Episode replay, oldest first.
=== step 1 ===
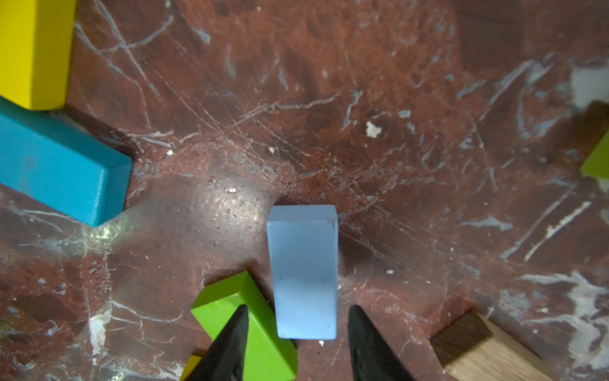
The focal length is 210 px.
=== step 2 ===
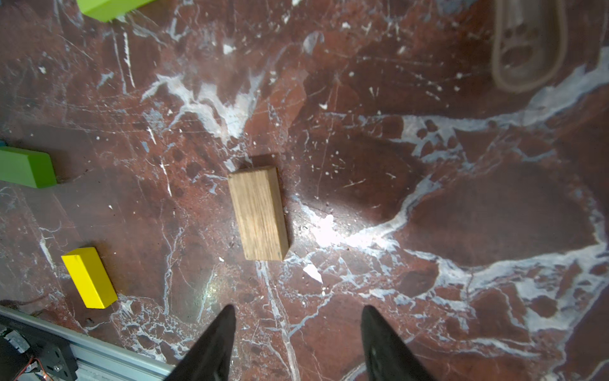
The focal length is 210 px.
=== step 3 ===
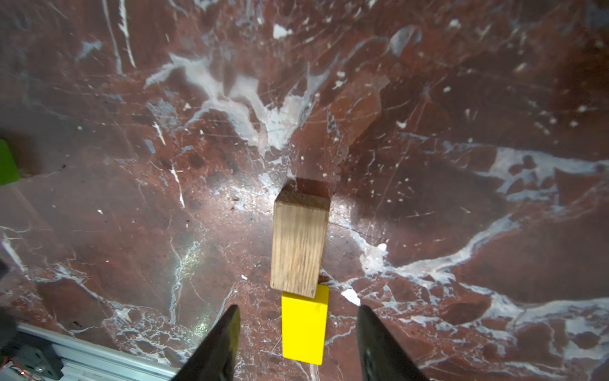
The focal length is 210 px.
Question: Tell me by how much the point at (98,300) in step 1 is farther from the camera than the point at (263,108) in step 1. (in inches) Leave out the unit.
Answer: 1.6

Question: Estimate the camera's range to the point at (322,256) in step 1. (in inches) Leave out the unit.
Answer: 3.5

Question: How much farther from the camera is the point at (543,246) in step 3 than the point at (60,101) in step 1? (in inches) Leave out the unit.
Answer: 0.9

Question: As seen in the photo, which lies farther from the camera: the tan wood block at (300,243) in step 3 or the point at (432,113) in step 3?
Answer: tan wood block at (300,243) in step 3

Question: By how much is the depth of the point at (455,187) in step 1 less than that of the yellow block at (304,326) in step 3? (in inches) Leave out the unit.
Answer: 2.2

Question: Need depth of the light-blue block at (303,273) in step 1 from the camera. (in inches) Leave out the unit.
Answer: 3.6

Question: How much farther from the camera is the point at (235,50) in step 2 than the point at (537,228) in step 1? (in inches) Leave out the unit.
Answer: 1.4

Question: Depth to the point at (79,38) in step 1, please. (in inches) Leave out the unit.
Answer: 3.2

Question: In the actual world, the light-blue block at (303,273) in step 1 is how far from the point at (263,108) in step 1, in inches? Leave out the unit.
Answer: 2.6

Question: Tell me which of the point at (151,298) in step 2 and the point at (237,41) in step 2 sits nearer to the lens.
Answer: point at (237,41) in step 2

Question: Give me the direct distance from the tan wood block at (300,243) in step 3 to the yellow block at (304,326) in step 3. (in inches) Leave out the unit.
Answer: 2.5

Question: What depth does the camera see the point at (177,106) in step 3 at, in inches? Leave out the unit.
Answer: 4.7

